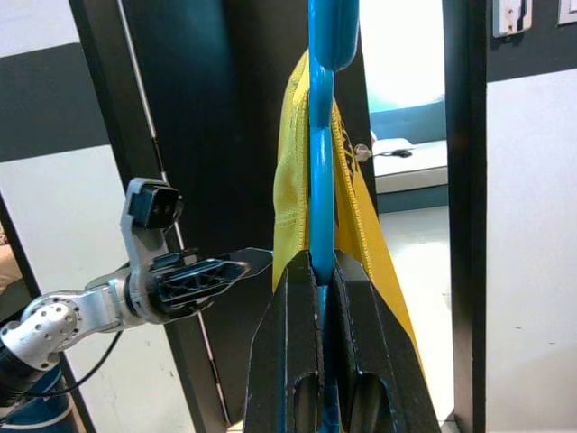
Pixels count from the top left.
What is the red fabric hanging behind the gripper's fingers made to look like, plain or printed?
The fabric hanging there is yellow, not red, and it has some dark printing on it.
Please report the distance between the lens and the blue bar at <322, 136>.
about 10.1 cm
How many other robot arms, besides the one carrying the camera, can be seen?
One other robot arm is visible, at the left.
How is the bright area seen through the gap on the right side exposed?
Overexposed, nearly pure white at the top
